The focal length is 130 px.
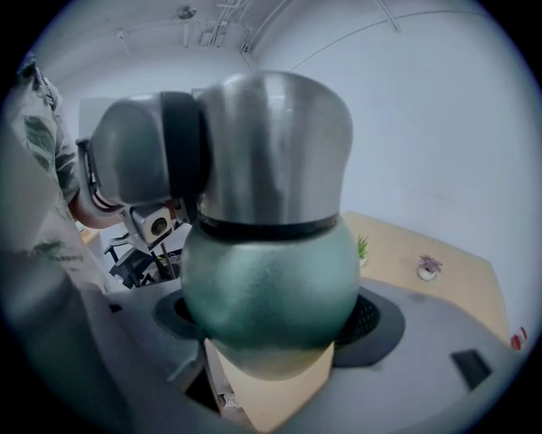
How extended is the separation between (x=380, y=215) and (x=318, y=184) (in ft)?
3.297

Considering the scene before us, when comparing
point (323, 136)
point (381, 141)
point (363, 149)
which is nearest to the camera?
point (323, 136)

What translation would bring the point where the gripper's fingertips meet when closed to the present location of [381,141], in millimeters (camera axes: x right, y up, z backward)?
(710, 523, -491)

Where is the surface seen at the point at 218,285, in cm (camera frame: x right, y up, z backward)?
(-2.1, -2.7, -4.4)

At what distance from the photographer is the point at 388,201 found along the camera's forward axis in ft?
2.196

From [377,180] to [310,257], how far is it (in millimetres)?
990

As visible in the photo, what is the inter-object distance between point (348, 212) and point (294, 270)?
102.7 centimetres

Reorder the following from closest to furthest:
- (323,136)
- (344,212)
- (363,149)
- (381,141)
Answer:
(323,136), (381,141), (363,149), (344,212)

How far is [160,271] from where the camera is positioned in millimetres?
1347

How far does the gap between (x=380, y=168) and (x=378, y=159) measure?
0.058 m

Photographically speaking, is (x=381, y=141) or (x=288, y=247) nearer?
(x=288, y=247)

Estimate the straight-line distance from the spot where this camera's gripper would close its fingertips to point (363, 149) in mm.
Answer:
1026

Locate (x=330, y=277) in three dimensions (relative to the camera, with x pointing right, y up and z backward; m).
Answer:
(0.023, -0.025, -0.045)

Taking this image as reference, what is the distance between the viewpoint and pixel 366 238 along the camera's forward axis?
1.820 feet

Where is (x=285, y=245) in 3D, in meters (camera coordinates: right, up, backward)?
(0.005, -0.011, -0.046)

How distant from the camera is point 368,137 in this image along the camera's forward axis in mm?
659

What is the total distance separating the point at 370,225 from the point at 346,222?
0.149m

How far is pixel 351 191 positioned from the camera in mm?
898

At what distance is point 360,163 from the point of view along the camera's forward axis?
2.534 ft

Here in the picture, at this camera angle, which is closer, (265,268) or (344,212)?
(265,268)

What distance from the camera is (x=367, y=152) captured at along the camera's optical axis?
2.295 feet

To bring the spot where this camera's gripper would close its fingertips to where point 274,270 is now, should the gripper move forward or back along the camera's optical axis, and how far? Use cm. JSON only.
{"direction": "back", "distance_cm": 6.2}

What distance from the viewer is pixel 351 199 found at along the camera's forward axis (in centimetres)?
90.7

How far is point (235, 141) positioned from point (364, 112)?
3.564ft

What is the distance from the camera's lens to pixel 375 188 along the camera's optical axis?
0.725m

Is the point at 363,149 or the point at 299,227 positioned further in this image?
the point at 363,149

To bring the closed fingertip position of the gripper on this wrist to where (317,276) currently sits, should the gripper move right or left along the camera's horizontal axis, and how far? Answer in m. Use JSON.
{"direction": "right", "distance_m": 0.024}
